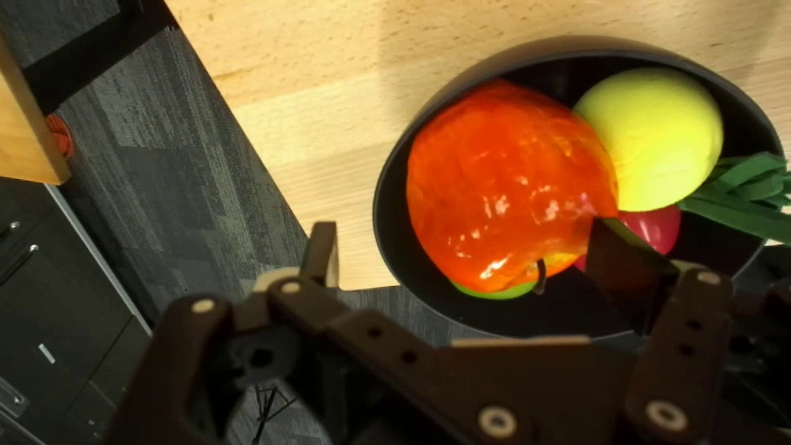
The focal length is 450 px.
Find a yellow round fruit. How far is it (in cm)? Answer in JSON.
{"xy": [654, 136], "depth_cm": 16.8}
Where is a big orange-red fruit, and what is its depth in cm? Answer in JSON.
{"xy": [507, 179], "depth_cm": 15.3}
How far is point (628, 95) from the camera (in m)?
0.172
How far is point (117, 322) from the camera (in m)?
1.837
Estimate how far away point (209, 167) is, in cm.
143.0
